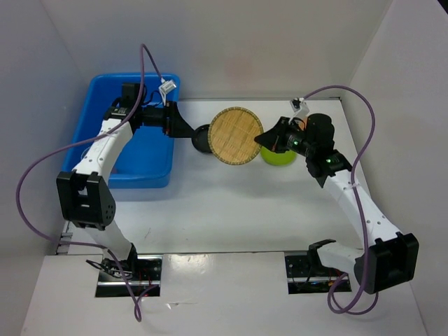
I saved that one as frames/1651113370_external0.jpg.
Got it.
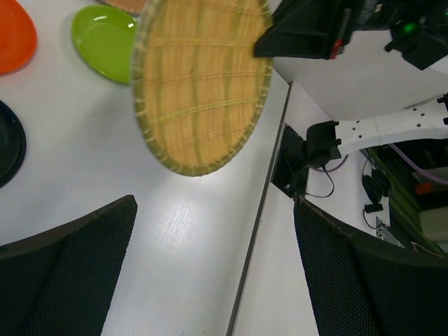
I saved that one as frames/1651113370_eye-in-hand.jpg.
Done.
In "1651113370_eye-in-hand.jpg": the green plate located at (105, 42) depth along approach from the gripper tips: 0.38m
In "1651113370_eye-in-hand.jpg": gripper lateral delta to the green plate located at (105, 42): left 0.20m
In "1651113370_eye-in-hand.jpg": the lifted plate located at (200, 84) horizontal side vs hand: left
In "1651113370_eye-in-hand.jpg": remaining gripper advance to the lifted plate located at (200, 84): 0.12m
